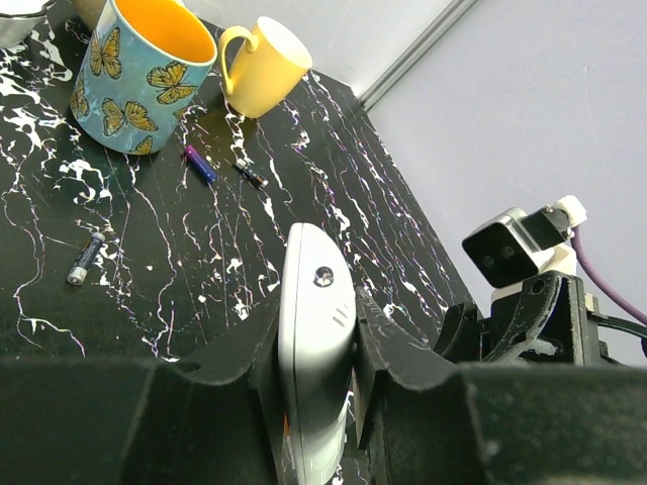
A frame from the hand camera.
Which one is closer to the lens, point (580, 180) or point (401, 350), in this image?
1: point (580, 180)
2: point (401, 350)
2
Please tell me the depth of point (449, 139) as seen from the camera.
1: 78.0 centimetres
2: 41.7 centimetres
1
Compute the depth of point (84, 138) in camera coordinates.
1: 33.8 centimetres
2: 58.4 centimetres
1
